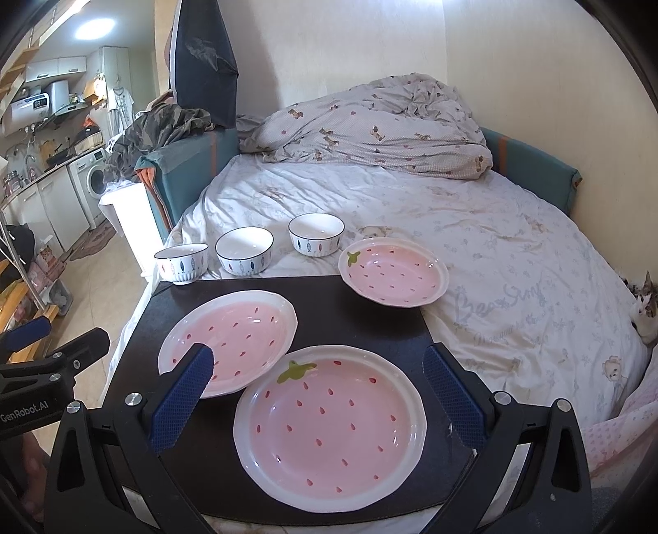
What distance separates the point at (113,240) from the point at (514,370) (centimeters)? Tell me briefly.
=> Close to 246.8 cm.
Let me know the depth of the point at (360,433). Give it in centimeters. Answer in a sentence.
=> That's 23.2 cm.
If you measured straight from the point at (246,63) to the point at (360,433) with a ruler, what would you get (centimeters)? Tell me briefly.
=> About 190.1 cm apart.
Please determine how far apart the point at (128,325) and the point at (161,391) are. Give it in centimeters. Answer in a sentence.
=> It's about 42.7 cm.
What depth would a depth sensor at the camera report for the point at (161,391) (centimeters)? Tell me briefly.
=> About 6.7 cm from the camera.
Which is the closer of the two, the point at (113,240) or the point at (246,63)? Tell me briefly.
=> the point at (246,63)
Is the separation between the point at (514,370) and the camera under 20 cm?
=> Nope.
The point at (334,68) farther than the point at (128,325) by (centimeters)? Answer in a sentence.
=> The gap is 90.8 cm.
